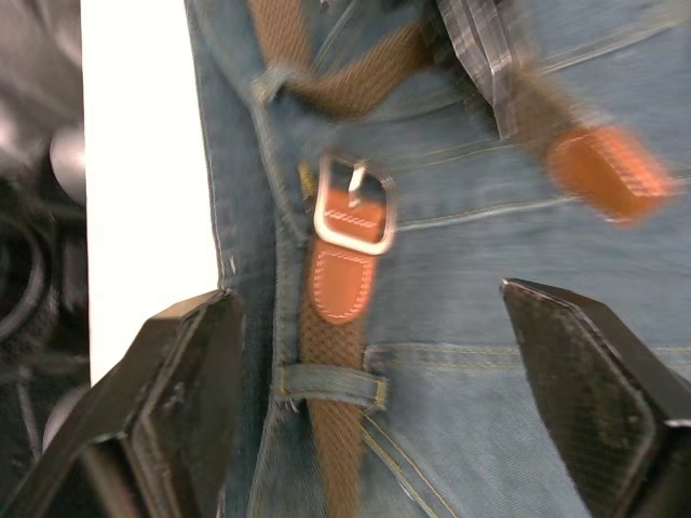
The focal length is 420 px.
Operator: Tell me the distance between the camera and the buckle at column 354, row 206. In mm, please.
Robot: I'd say 194 millimetres.
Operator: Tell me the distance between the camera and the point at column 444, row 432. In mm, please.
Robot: I'd say 190 millimetres.
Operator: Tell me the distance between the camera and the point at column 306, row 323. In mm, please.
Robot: I'd say 187 millimetres.
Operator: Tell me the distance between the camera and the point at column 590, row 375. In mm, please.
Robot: I'd say 70 millimetres.
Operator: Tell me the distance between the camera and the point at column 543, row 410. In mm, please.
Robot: I'd say 86 millimetres.
